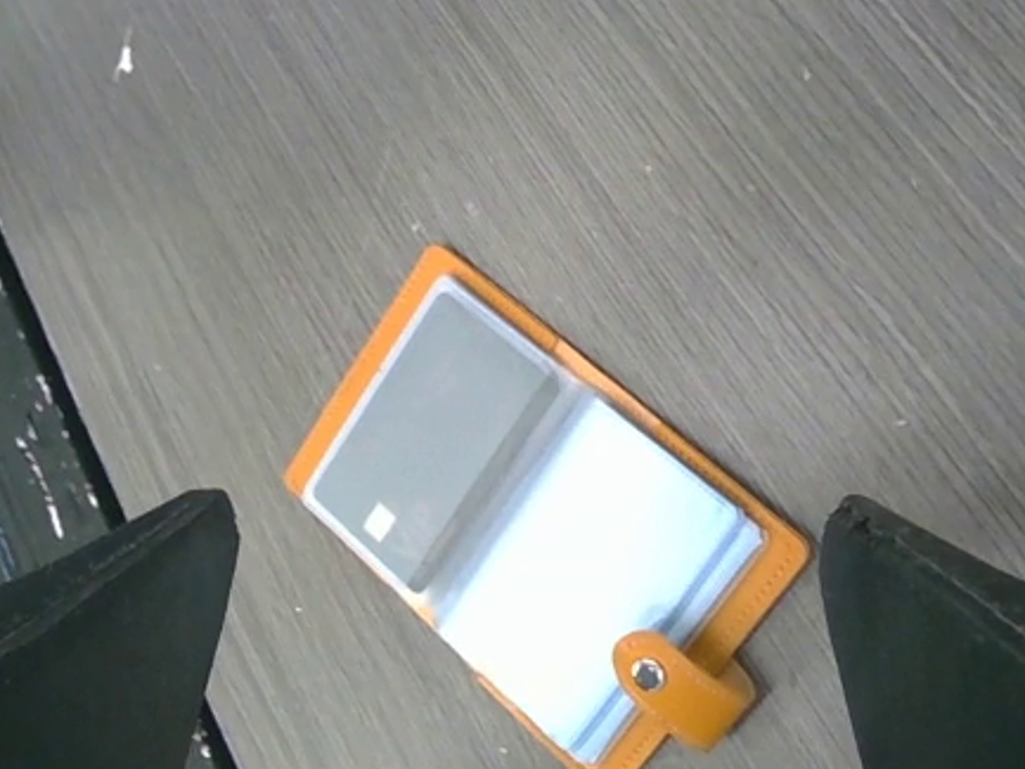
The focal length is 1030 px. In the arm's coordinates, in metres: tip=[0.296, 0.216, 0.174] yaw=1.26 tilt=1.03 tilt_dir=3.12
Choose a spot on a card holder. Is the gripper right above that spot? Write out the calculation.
Card holder: pixel (590, 559)
Spot straight below the gripper: (764, 504)
Offset right in the image ~ -0.052 m
Offset up in the image ~ -0.017 m
Image right, in the arm's axes = (cos(yaw), sin(yaw)) = (cos(1.26), sin(1.26)) = (0.306, 0.952)
Image up, in the arm's axes = (-sin(yaw), cos(yaw)) = (-0.952, 0.306)
Move = offset right * image right + offset up * image up = -0.052 * (0.306, 0.952) + (-0.017) * (-0.952, 0.306) = (0.000, -0.055) m
Goal = tip + move = (0.296, 0.216) + (0.000, -0.055) = (0.296, 0.161) m
Distance to move = sqrt(0.000**2 + (-0.055)**2) = 0.055 m
Lined up (within 0.02 m)? 0.055 >= 0.02, so no
